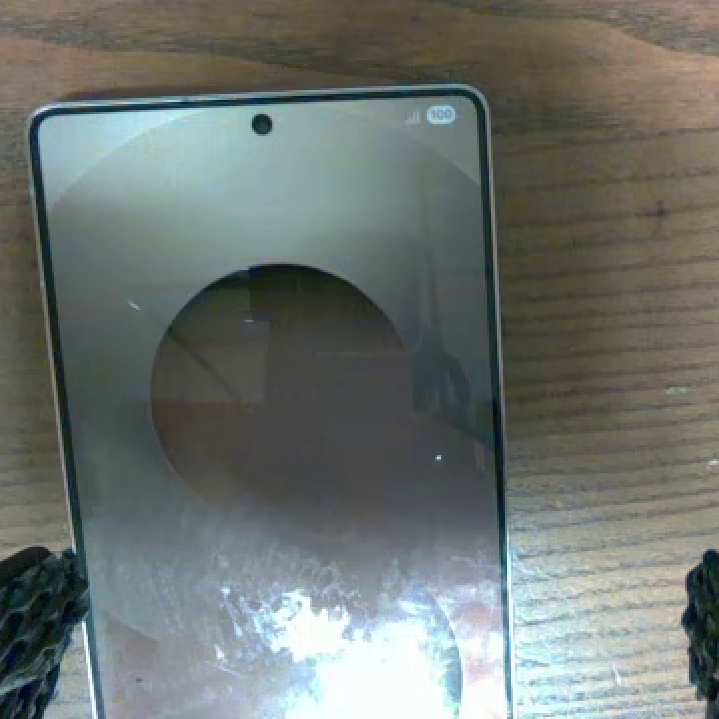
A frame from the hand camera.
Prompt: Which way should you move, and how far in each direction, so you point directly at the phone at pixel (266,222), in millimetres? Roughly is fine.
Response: 19 to the left, 45 up

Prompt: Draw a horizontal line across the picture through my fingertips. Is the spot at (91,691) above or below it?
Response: below

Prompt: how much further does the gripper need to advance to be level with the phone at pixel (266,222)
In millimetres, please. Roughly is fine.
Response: 38

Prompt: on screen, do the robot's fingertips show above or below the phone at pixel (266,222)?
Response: below

